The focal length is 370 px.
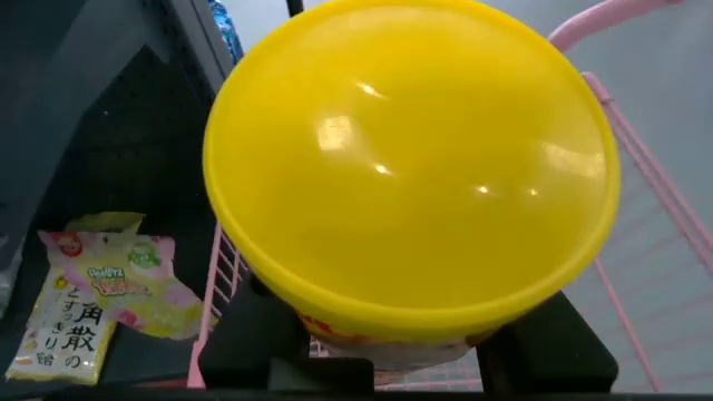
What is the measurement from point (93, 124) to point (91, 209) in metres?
0.22

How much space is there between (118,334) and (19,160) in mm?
448

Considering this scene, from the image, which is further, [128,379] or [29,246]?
[29,246]

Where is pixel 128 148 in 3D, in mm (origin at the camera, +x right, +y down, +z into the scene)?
(-338, -81, 546)

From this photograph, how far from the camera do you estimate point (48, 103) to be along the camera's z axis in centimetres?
22.7

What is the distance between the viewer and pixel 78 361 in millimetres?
520

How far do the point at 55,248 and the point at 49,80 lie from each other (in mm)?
304

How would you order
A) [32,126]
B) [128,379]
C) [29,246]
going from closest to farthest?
[32,126]
[128,379]
[29,246]

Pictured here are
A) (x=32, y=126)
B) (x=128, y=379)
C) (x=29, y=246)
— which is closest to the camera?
(x=32, y=126)

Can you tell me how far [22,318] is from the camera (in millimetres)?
576

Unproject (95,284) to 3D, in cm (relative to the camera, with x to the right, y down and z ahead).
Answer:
(-32.7, 10.4, 46.0)

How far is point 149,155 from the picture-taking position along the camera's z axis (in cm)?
55.9

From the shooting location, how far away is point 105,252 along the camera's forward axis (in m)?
0.43

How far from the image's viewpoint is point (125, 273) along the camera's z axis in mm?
434

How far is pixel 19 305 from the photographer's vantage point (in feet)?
1.93

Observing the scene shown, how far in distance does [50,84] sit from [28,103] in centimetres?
2.5

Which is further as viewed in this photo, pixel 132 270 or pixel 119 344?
pixel 119 344

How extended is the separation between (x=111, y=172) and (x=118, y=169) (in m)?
0.01

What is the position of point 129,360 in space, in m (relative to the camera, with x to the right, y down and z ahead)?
(-0.327, 0.231, 0.531)

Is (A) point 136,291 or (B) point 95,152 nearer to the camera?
(A) point 136,291

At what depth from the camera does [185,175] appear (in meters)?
0.60

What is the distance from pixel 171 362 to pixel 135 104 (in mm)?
366

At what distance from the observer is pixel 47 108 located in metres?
0.23
